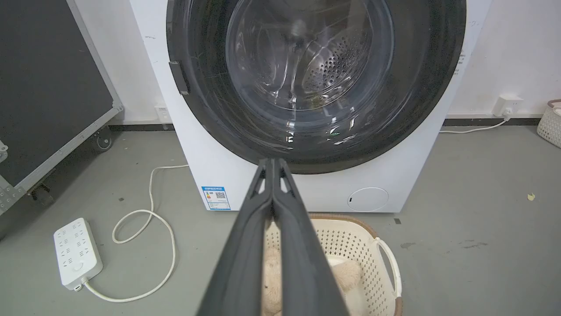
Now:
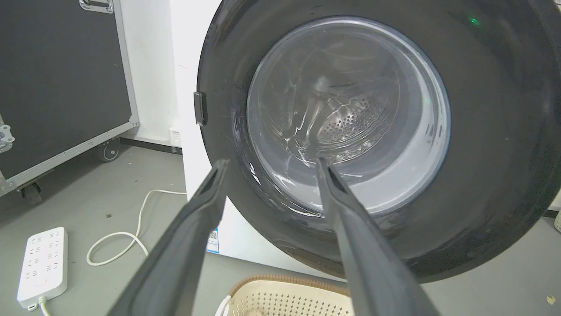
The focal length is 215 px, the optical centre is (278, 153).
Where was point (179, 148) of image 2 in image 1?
[170, 124]
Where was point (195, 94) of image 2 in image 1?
[172, 63]
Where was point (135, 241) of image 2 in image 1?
[152, 215]
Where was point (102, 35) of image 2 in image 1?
[58, 21]
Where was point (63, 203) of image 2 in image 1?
[74, 197]
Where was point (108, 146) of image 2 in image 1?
[100, 136]
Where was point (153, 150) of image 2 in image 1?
[145, 131]
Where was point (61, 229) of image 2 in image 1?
[81, 219]
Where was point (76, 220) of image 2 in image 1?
[92, 209]
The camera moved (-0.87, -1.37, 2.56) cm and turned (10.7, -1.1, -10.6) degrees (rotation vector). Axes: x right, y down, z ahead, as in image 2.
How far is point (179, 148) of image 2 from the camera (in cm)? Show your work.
In image 1: (170, 124)
Lens distortion: small
Corrected for the turn = (170, 124) rotated by (-10.7, 1.1, 10.6) degrees = (180, 146)
Shift in y = 146 − 148 = -2 px, too small to triangulate
Estimated depth ≈ 116.1 cm
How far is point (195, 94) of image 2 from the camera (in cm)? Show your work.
In image 1: (172, 63)
Lens distortion: small
Corrected for the turn = (172, 63) rotated by (-10.7, 1.1, 10.6) degrees = (197, 92)
Shift in x = 197 − 195 = 2 px, too small to triangulate
Estimated depth ≈ 38.0 cm
